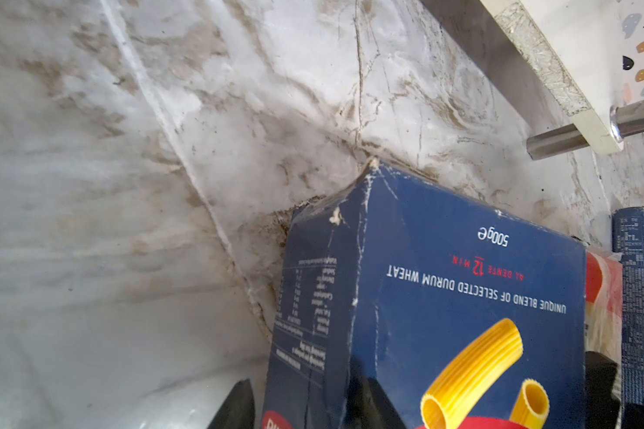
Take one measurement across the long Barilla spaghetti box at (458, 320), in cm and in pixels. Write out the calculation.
Real size ~ 15.7 cm
Opposite edges: (275, 319), (584, 322)
Apparent size = sqrt((584 - 275)**2 + (322 - 319)**2) = 309 px
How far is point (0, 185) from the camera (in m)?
0.10
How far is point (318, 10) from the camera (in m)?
0.18
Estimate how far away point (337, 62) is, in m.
0.19
